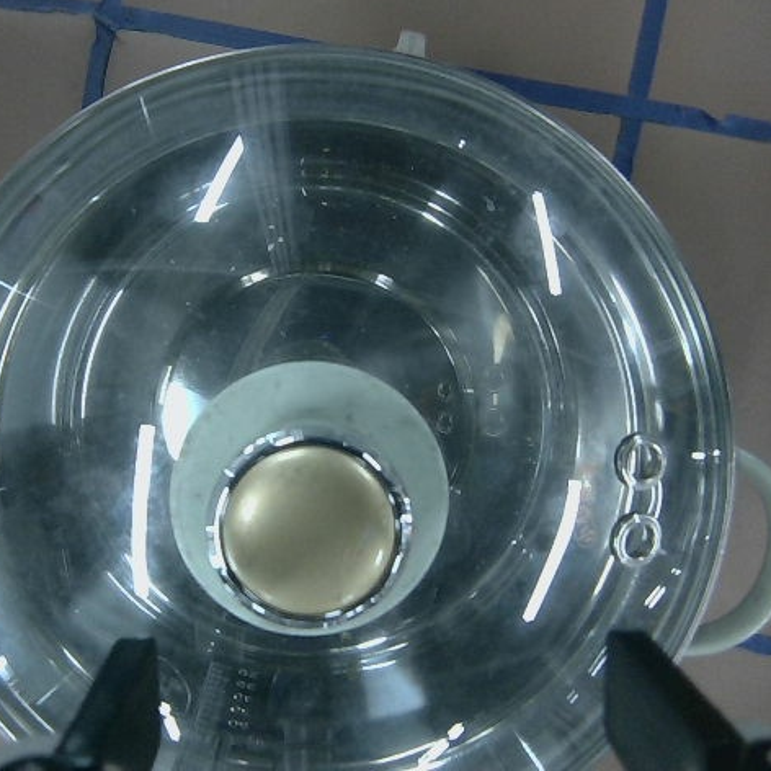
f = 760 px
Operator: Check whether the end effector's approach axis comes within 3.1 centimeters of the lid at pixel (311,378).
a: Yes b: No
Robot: b
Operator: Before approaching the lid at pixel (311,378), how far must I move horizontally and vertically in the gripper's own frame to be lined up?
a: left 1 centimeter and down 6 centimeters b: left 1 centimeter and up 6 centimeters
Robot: b
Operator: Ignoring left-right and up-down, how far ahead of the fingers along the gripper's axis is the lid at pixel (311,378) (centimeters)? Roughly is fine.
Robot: 3 centimeters
